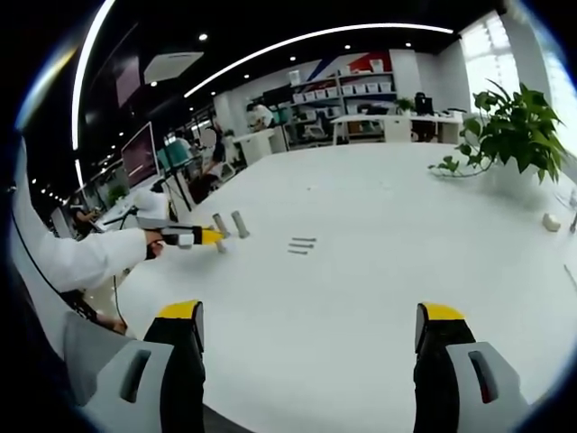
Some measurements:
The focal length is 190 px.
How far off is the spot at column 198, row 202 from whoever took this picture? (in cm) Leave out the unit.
226.9

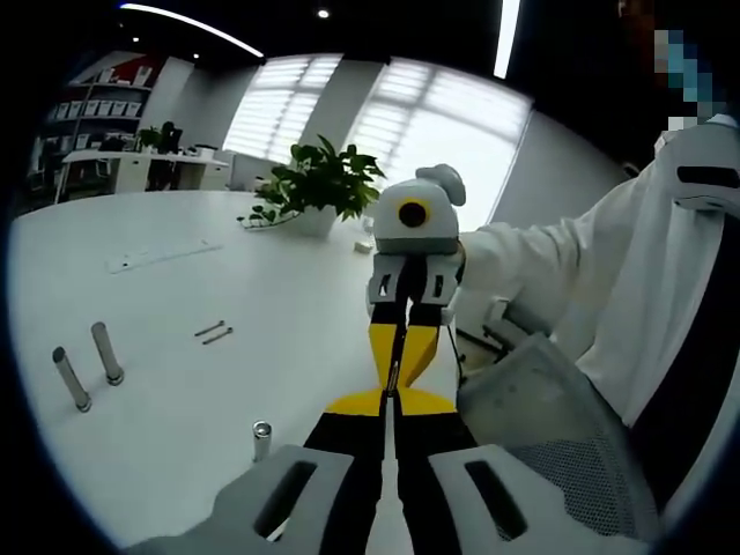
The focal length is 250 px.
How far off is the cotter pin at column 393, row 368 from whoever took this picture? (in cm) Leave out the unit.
14.9

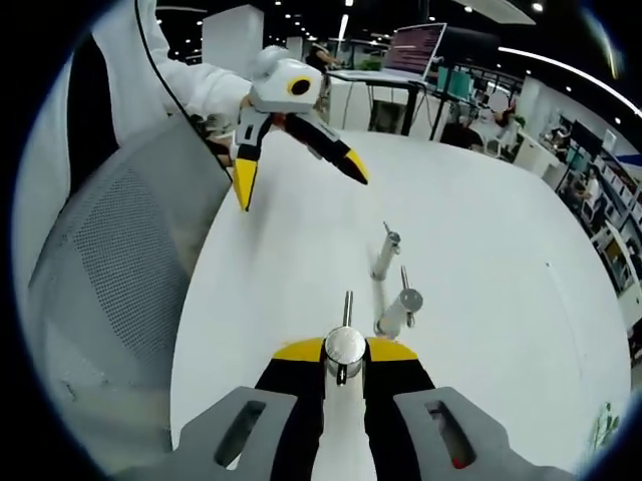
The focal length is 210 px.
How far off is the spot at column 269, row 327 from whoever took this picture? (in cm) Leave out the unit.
18.2

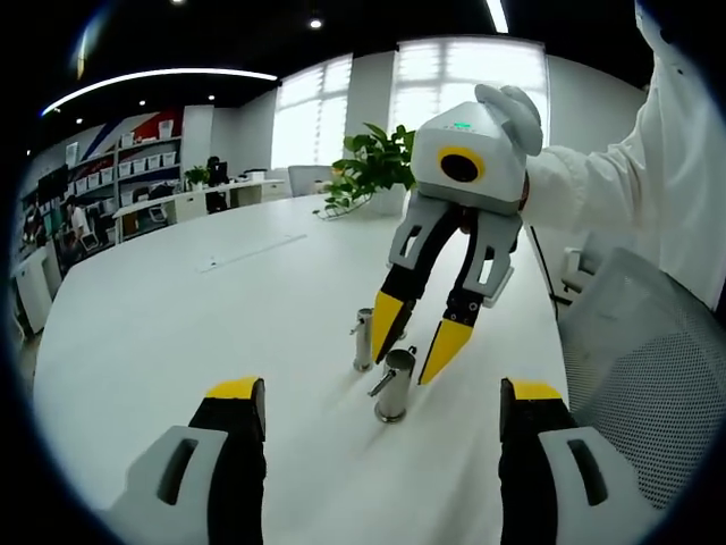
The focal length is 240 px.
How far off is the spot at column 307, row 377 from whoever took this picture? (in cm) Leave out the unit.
19.9

